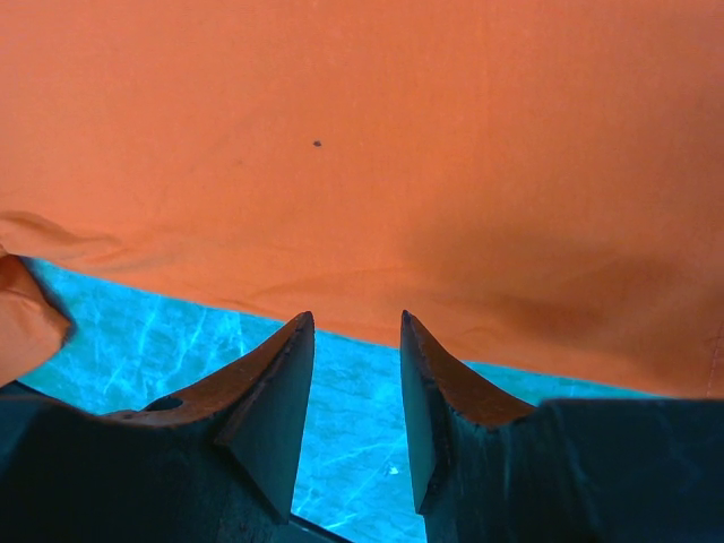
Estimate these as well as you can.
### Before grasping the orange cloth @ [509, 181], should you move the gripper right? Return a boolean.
True

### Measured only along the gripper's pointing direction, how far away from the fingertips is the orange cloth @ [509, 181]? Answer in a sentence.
Along the tool axis, the orange cloth @ [509, 181] sits beyond the tool tip by 1.8 in.

